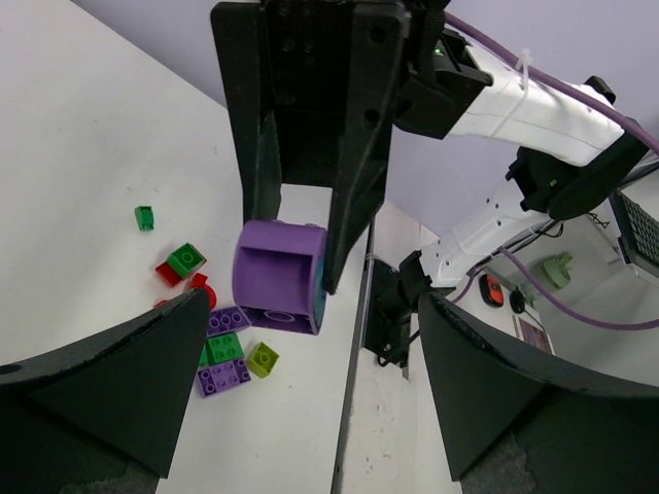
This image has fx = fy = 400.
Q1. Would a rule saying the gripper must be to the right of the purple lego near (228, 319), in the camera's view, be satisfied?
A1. yes

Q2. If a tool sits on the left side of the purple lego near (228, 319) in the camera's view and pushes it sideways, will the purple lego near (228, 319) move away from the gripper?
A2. no

